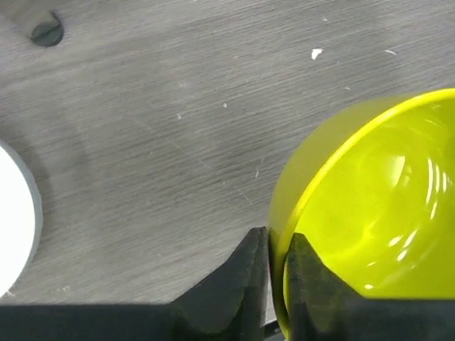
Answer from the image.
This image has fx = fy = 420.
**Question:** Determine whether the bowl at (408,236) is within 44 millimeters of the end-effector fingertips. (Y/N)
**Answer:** N.

